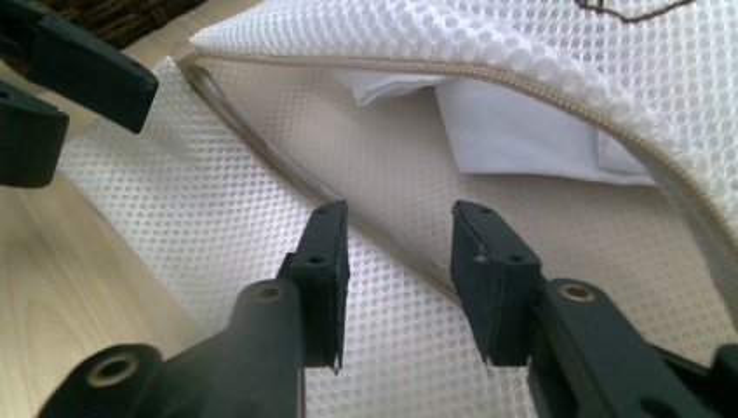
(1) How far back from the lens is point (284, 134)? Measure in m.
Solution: Depth: 0.18 m.
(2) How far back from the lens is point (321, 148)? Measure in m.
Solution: Depth: 0.18 m.
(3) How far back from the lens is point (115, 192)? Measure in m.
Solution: Depth: 0.16 m.
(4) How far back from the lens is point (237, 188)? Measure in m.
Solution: Depth: 0.17 m.
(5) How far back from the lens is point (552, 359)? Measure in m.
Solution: Depth: 0.06 m.
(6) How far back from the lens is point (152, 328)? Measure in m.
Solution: Depth: 0.15 m.
